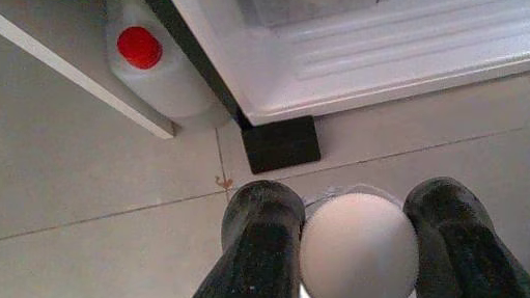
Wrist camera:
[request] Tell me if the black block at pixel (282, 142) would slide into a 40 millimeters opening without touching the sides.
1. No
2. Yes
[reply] 1.
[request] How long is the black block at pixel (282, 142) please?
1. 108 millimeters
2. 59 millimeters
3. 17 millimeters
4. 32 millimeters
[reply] 1.
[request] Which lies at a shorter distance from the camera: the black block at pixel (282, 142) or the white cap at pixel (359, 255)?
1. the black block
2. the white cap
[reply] 2.
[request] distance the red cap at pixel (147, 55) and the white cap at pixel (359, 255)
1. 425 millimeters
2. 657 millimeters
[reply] 1.
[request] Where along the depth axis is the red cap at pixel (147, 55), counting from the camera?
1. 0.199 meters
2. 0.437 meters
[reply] 2.
